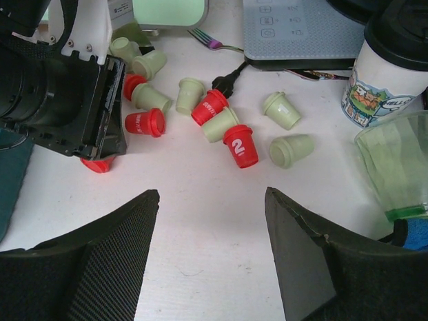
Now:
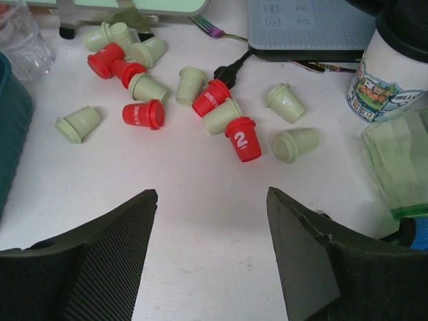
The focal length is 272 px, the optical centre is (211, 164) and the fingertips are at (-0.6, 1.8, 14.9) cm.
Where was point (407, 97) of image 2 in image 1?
[398, 102]
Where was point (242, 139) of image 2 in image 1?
[239, 146]
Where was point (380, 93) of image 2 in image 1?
[371, 99]
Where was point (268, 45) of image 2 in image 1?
[263, 55]
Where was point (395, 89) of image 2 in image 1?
[385, 95]
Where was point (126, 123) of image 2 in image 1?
[129, 131]
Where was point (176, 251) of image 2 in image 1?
[177, 255]
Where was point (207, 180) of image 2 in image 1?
[206, 186]
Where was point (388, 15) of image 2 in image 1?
[374, 25]
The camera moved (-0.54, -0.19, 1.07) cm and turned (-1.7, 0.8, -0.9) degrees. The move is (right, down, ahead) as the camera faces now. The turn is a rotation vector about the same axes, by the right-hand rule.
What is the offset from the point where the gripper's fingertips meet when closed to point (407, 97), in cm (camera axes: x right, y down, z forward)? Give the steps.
Same point in image 1: (398, 102)
Lens distortion: small
With the camera's turn undone = (398, 102) rotated by (1.7, -0.8, 0.9) degrees = (395, 97)
Parallax in x = 395 - 407 = -12 px
Pixels from centre = 395 - 211 = 184 px
Depth = (focal length × move right - pixels from centre × move ahead) / parallax = (272 × (-0.54) - 184 × 1.07) / (-12) = (-146.88 - 196.88) / (-12) = -343.76 / (-12) = 28.6 cm
Right of the camera ≈ 20.9 cm
Down from the camera ≈ -7.2 cm
From the fingertips = (right, down, depth) - fingertips = (20.9, -7.2, 28.6) - (-0.6, 1.8, 14.9) = (21.5, -9.0, 13.7) cm
Would the fingertips close on that exact spot? no
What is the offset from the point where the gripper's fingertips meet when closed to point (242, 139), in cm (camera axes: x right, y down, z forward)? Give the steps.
Same point in image 1: (239, 146)
Lens distortion: small
With the camera's turn undone = (239, 146) rotated by (1.7, -0.8, 0.9) degrees = (236, 138)
Parallax in x = 236 - 242 = -6 px, too small to triangulate
Depth by eye ≈ 29.0 cm
Right of the camera = (x - centre x) × depth / focal length = (242 - 211) × 29.0 / 272 = 3.3 cm
Down from the camera = (y - centre y) × depth / focal length = (139 - 164) × 29.0 / 272 = -2.7 cm
From the fingertips = (right, down, depth) - fingertips = (3.3, -2.7, 29.0) - (-0.6, 1.8, 14.9) = (3.9, -4.5, 14.1) cm
Would the fingertips close on that exact spot? no
